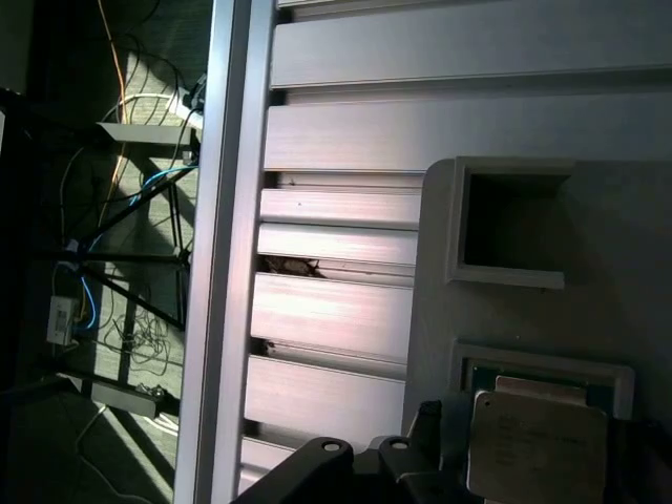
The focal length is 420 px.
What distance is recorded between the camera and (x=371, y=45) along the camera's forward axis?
0.168m

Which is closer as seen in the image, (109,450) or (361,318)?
(361,318)

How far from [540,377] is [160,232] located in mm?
949

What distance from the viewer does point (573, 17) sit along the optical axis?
0.497ft

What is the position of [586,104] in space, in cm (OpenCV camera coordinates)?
(9.2, -5.6, 15.1)

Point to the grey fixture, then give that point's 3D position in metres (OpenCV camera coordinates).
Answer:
(620, 232), at (0.089, -0.008, 0.129)

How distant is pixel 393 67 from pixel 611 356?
0.129m

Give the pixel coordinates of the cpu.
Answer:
[538,450]

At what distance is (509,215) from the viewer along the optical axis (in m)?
0.135

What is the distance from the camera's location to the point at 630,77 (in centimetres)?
14.8

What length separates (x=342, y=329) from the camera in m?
0.169

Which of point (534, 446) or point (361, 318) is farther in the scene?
point (361, 318)

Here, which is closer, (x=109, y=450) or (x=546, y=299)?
(x=546, y=299)

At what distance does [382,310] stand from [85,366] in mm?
1053

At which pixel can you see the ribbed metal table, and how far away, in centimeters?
(336, 316), 17.0 centimeters

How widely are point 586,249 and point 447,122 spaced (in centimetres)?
6.9

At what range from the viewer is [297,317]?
173 mm

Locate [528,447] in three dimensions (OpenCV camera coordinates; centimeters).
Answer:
(4.9, 4.8, 10.5)

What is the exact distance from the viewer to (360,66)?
0.169 m

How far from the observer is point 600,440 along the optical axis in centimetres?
10.3
